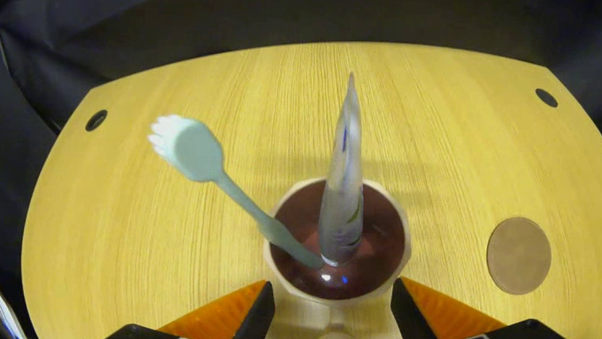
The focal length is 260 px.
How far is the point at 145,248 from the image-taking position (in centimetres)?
22.2

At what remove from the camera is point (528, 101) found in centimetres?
28.7

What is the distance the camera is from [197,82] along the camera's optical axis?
365 mm

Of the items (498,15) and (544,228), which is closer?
(544,228)

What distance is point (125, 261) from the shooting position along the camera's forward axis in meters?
0.215

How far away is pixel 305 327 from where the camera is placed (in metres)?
0.173

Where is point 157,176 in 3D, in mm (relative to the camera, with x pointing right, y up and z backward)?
(-171, -7, -271)

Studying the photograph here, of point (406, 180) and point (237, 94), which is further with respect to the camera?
point (237, 94)

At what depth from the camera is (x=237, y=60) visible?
38.6 cm

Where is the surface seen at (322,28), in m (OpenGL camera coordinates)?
(0.026, 0.262, -0.361)

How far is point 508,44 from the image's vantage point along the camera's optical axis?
1.051 feet

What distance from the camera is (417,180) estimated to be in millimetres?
234

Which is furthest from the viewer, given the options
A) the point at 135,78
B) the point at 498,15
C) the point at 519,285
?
the point at 135,78

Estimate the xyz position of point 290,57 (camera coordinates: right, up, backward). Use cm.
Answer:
(-2.1, 20.3, -37.6)

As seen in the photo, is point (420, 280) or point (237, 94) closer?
point (420, 280)

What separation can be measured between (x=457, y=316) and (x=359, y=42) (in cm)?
44.6

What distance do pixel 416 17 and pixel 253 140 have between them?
13.51 inches

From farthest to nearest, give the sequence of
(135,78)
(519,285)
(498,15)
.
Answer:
(135,78), (498,15), (519,285)

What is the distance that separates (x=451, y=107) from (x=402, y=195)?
16.9cm

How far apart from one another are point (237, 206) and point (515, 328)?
236mm

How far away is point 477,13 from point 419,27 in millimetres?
115

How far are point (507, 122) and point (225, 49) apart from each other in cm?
46.4

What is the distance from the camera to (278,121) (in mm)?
296
